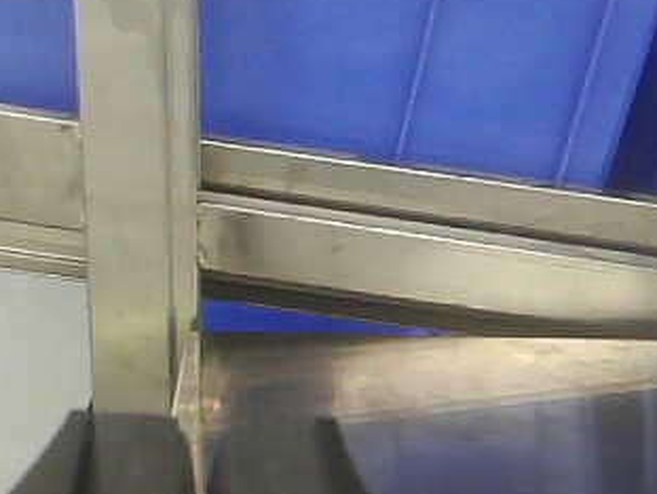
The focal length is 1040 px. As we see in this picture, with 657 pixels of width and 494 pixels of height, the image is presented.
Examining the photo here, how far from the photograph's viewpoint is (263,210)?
1.990 ft

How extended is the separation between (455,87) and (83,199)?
243mm

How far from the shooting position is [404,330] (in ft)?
2.092

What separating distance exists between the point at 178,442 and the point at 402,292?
20.27 inches

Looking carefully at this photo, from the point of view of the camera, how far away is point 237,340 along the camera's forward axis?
57.5cm

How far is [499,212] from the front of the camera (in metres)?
0.658

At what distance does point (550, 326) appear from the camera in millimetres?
647

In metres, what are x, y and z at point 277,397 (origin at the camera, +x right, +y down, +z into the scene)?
(-0.025, 0.074, 0.512)

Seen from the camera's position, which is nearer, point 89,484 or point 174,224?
point 89,484

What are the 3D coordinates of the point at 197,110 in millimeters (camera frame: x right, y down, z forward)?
(-74, -78, 589)

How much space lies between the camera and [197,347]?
564mm

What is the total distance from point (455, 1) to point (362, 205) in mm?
137

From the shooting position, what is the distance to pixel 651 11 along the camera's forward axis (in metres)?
0.663

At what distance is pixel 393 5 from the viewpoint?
65.3 centimetres

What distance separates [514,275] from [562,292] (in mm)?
31

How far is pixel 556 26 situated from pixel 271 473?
0.601 metres

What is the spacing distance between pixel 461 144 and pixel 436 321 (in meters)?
0.120

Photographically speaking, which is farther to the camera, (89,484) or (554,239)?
(554,239)

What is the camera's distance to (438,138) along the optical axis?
680mm

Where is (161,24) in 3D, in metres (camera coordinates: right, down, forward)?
(-0.090, -0.122, 0.562)
